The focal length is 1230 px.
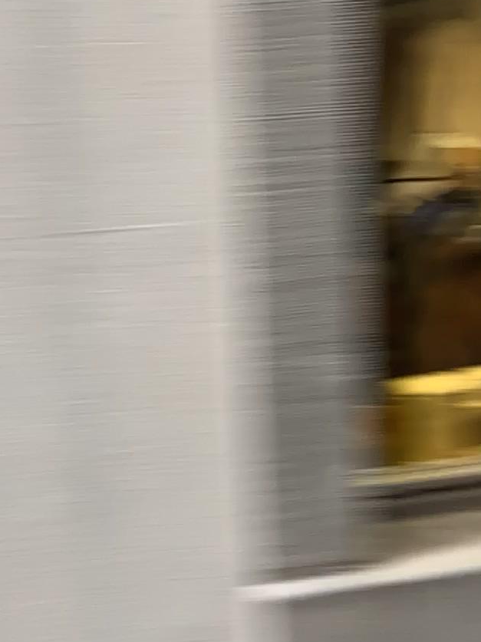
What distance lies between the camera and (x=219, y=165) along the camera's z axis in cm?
145

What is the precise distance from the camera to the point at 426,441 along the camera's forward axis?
1836mm

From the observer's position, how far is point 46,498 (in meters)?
1.49

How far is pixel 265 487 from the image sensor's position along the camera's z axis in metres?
1.58

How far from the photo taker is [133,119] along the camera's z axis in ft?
4.62

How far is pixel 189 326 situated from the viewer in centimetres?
149

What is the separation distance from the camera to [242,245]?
1.49m

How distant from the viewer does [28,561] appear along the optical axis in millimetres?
1498
